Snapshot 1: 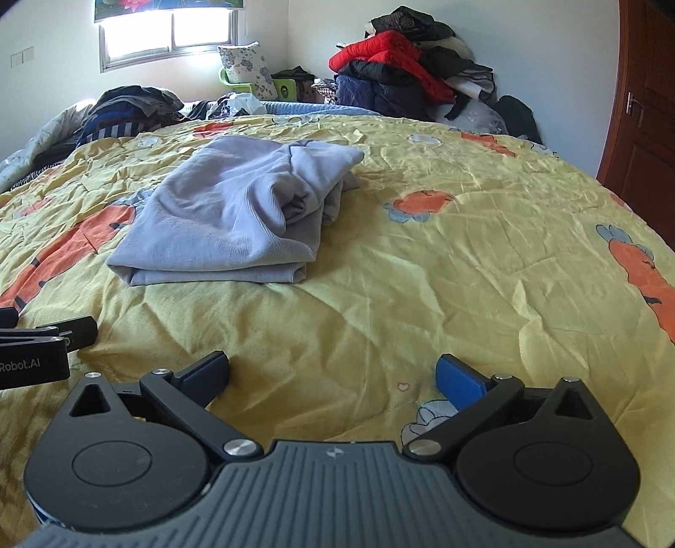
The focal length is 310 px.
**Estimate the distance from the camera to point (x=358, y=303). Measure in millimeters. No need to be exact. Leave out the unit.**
180

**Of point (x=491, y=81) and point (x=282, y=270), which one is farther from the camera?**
point (x=491, y=81)

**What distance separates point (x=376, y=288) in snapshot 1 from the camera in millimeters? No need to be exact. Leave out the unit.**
190

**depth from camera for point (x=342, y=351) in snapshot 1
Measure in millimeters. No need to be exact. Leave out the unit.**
154

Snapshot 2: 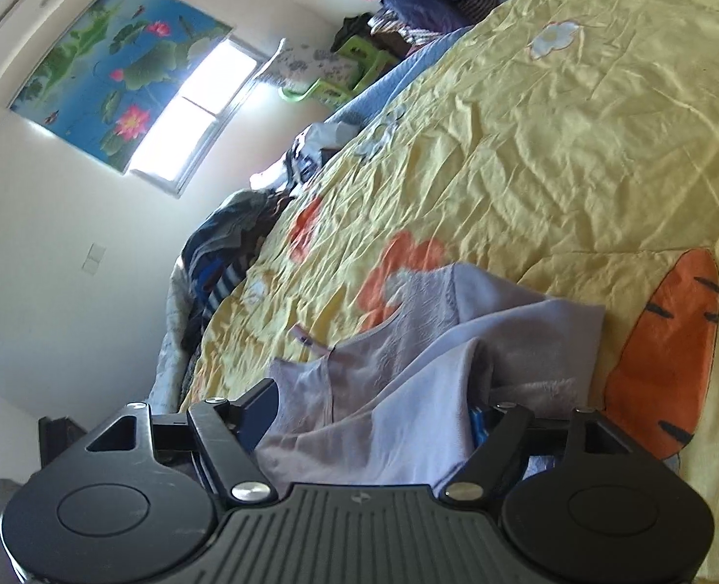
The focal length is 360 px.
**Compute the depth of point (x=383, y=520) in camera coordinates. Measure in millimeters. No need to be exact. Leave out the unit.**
47

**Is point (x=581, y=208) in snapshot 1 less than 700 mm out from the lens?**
yes

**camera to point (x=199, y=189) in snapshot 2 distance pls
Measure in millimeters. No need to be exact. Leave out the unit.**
2017

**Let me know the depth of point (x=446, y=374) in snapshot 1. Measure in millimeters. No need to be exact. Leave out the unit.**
125

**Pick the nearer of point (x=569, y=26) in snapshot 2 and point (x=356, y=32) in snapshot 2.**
point (x=569, y=26) in snapshot 2

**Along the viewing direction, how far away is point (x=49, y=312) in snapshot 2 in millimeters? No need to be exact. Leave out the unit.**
1628

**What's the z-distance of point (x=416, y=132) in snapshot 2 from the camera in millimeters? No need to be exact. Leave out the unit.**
387

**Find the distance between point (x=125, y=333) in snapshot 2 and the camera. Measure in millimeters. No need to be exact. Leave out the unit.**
1893

